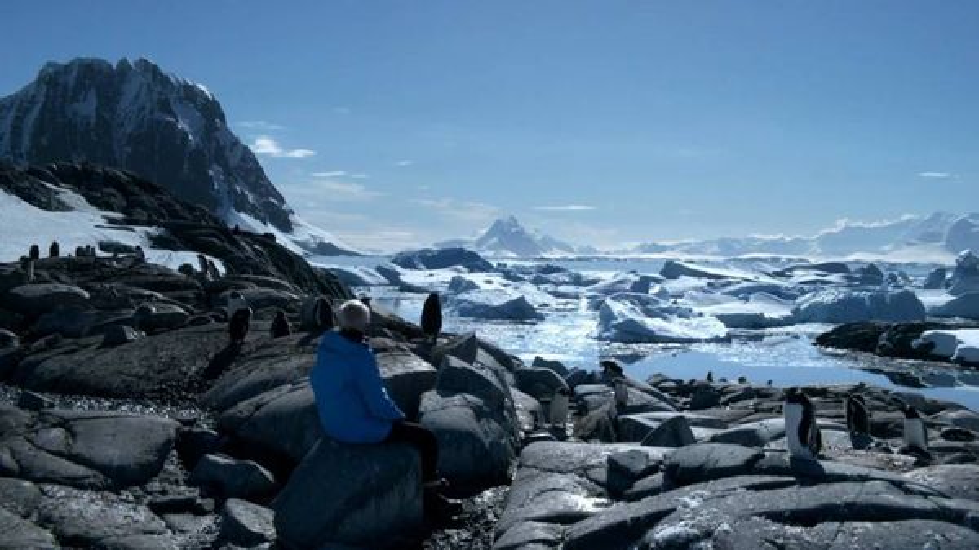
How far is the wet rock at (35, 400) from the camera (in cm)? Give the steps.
Opposite edges: (17, 397), (53, 406)
Real size ≈ 34.3 cm
Size in the image = √((53 − 17)² + (406 − 397)²) = 37 px
Focal length ≈ 820 px
Distance from the camera = focal length × real size ÷ size in the image = 820 × 34.3 ÷ 37 = 760.2 cm
